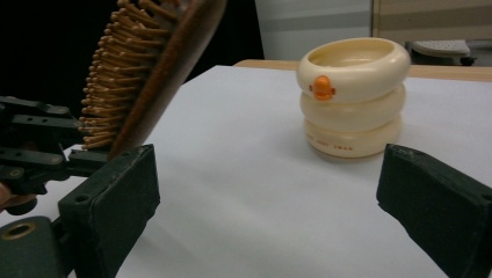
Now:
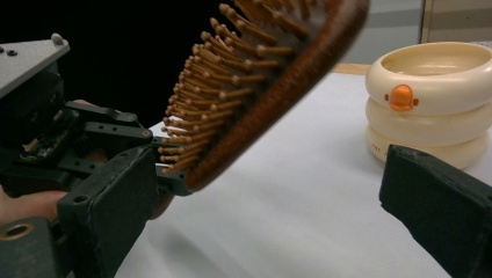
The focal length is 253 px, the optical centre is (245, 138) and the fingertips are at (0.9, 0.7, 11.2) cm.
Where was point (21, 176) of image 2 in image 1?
out of view
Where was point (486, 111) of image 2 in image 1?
[396, 96]
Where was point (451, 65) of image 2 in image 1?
[369, 58]
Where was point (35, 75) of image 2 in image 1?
out of view
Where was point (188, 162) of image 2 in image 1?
[102, 144]
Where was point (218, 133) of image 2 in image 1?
[124, 117]
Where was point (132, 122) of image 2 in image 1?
[64, 114]
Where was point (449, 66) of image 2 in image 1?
[367, 59]
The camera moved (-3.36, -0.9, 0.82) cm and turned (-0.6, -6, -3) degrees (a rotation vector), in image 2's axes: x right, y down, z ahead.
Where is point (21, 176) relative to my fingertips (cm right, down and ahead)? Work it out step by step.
In image 1: out of view, so can't triangulate
Depth ≈ 14.9 cm
Right of the camera = (x - centre x) × depth / focal length = (21 - 245) × 14.9 / 253 = -13.2 cm
Down from the camera = (y - centre y) × depth / focal length = (176 - 138) × 14.9 / 253 = 2.2 cm
From the fingertips = (right, down, depth) - fingertips = (-13.2, 2.2, 14.9) - (0.9, 0.7, 11.2) = (-14.1, 1.5, 3.7) cm
Between the fingers? no
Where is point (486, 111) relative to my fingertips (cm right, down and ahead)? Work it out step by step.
In image 1: (396, 96)
Lens distortion: small
With the camera's turn undone = (396, 96) rotated by (0.6, 6, 3) degrees = (437, 99)
Shift in x = 437 - 486 = -49 px
Pixels from centre = 437 - 245 = 192 px
Depth = (focal length × move right - pixels from centre × move ahead) / shift = (253 × (-3.36) - 192 × 0.82) / (-49) = (-850.08 - 157.44) / (-49) = -1007.52 / (-49) = 20.6 cm
Right of the camera ≈ 19.8 cm
Down from the camera ≈ -2.2 cm
From the fingertips = (right, down, depth) - fingertips = (19.8, -2.2, 20.6) - (0.9, 0.7, 11.2) = (18.9, -2.9, 9.4) cm
Between the fingers? no
